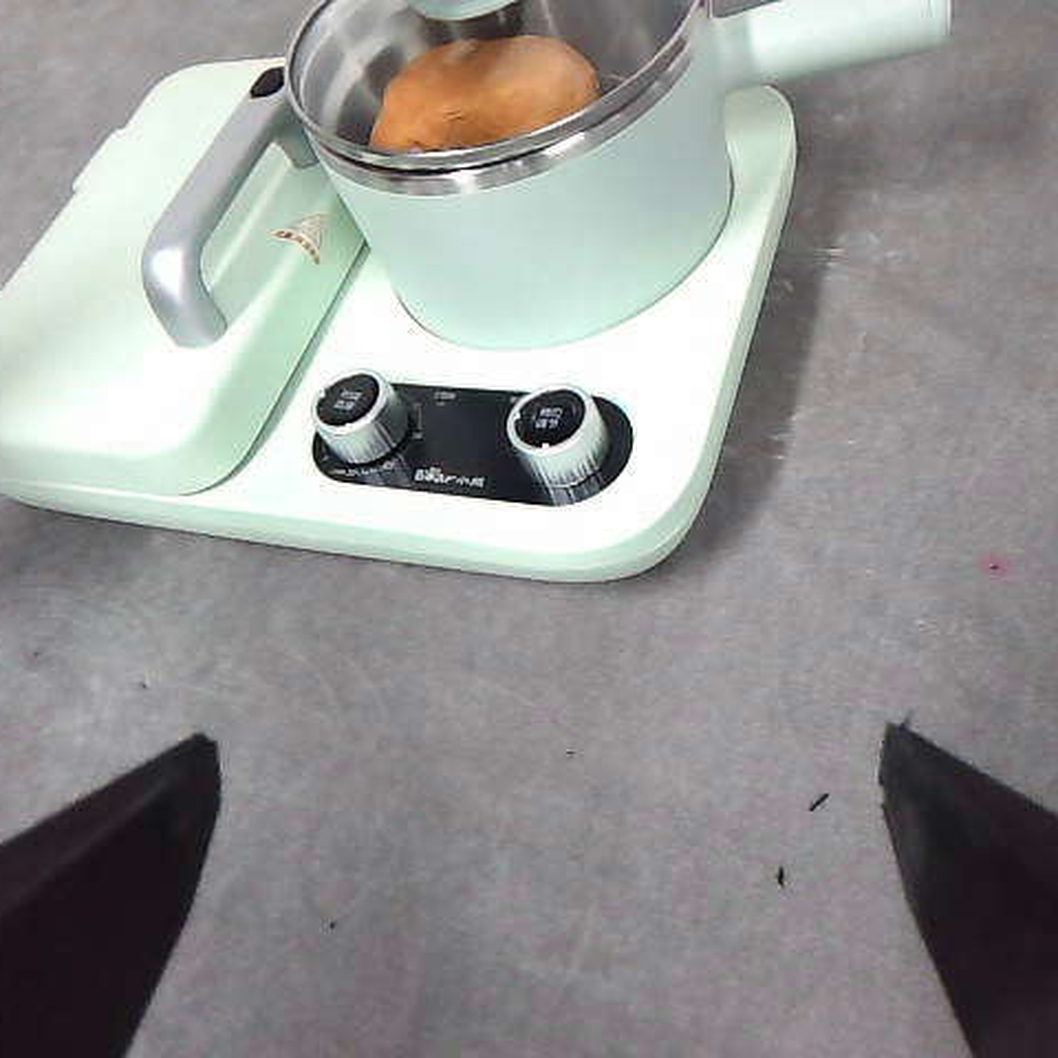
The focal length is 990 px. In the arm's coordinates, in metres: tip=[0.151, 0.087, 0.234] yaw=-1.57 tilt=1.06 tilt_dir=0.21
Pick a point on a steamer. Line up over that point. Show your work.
Steamer: at (554, 210)
Spot straight below the gripper: below the picture
Gap right in the picture ≈ -0.030 m
Gap up in the picture ≈ 0.244 m
Picture right, in the arm's axes = (cos(yaw), sin(yaw)) = (cos(-1.57), sin(-1.57)) = (0.001, -1.000)
Picture up, in the arm's axes = (-sin(yaw), cos(yaw)) = (1.000, 0.001)
Move = gap right × picture right + gap up × picture up = -0.030 × (0.001, -1.000) + 0.244 × (1.000, 0.001) = (0.244, 0.030) m
New position = tip + move = (0.151, 0.087) + (0.244, 0.030) = (0.395, 0.117) m
Length of the move = √(0.244² + 0.030²) = 0.246 m
Lined up already (within 0.02 m)? 0.246 ≥ 0.02, so no
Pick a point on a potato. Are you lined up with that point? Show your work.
Potato: at (481, 91)
Spot straight below the gripper: below the picture
Gap right in the picture ≈ -0.049 m
Gap up in the picture ≈ 0.288 m
Picture right, in the arm's axes = (cos(yaw), sin(yaw)) = (cos(-1.57), sin(-1.57)) = (0.001, -1.000)
Picture up, in the arm's axes = (-sin(yaw), cos(yaw)) = (1.000, 0.001)
Move = gap right × picture right + gap up × picture up = -0.049 × (0.001, -1.000) + 0.288 × (1.000, 0.001) = (0.288, 0.049) m
New position = tip + move = (0.151, 0.087) + (0.288, 0.049) = (0.439, 0.136) m
Length of the move = √(0.288² + 0.049²) = 0.292 m
Lined up (within 0.02 m)? 0.292 ≥ 0.02, so no
